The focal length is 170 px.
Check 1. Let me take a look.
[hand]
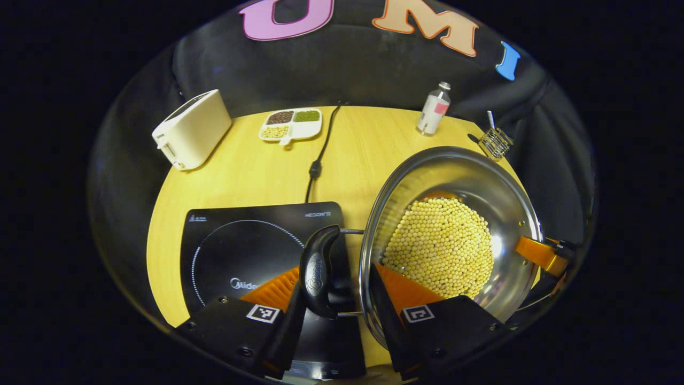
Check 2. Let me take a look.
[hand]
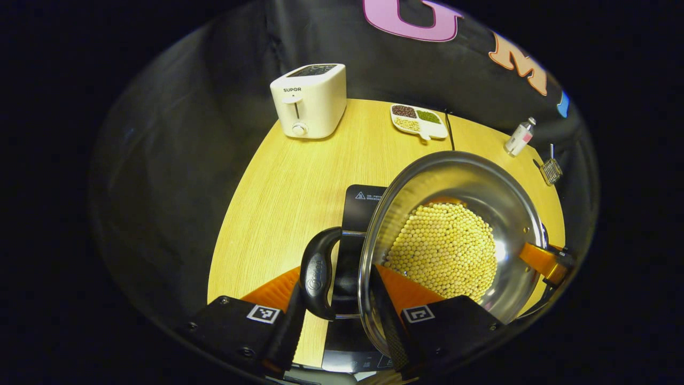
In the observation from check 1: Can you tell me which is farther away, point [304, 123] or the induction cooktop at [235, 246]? point [304, 123]
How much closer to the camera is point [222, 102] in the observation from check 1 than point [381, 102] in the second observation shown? 13.6 centimetres
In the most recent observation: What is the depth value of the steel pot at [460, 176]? 16.8 centimetres
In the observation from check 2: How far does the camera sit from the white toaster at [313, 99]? 26.1 centimetres
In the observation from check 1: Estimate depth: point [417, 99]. 41.8 centimetres
